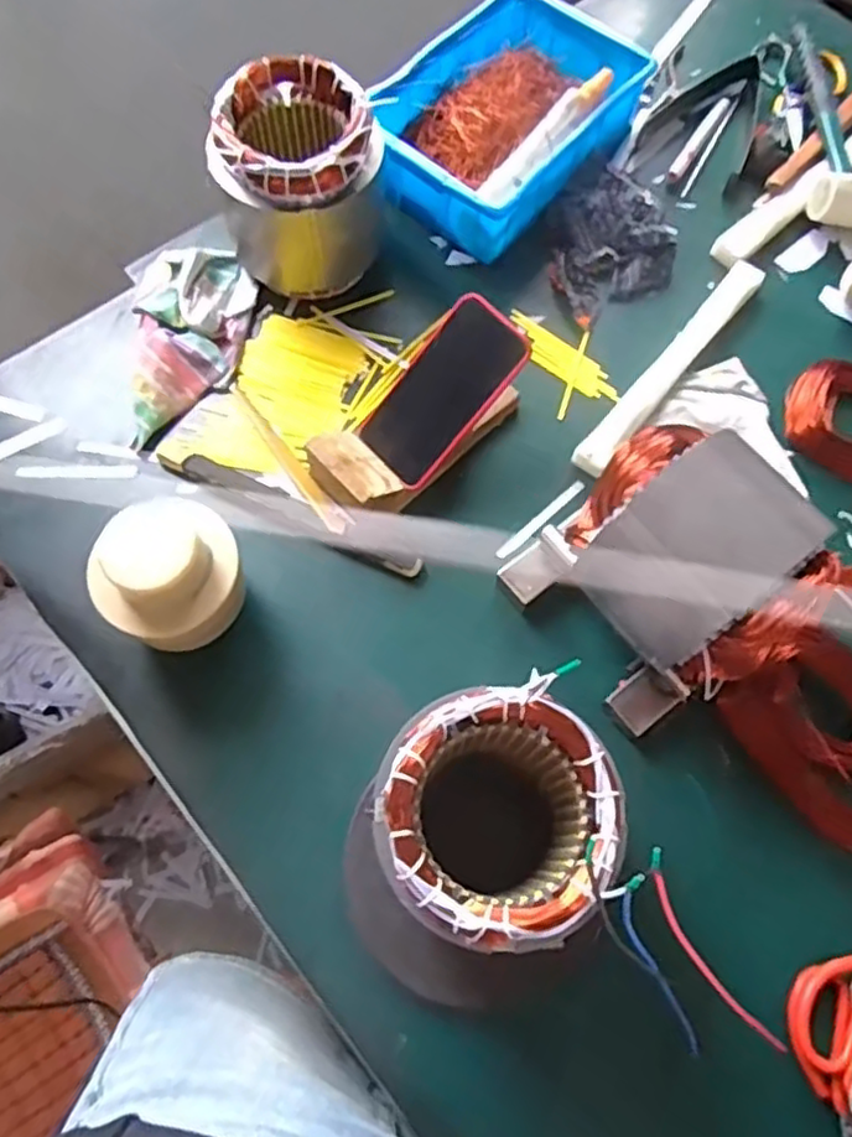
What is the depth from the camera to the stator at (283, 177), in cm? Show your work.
Edge pixels: (293, 55), (293, 299)
Actual span parallel to the image plane ≈ 23.6 cm
Span in pixels = 299 − 55 = 244 px
Focal length ≈ 770 px
Distance = focal length × actual span ÷ span in pixels = 770 × 23.6 ÷ 244 = 74.5 cm
